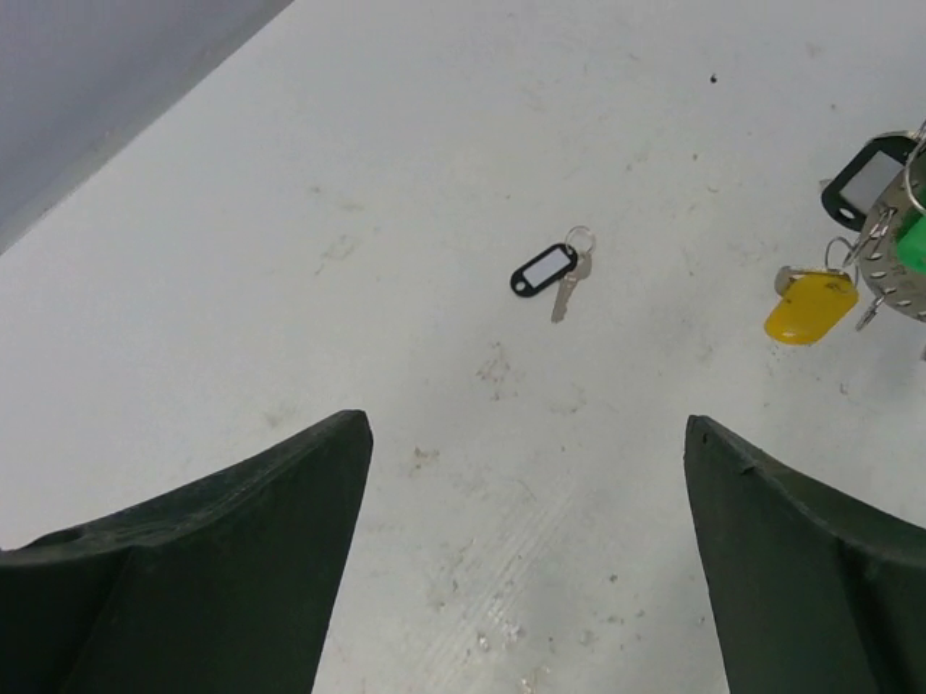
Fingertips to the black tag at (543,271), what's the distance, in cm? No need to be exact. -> 27 centimetres
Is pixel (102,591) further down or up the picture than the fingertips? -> down
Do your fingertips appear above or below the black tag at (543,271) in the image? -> below
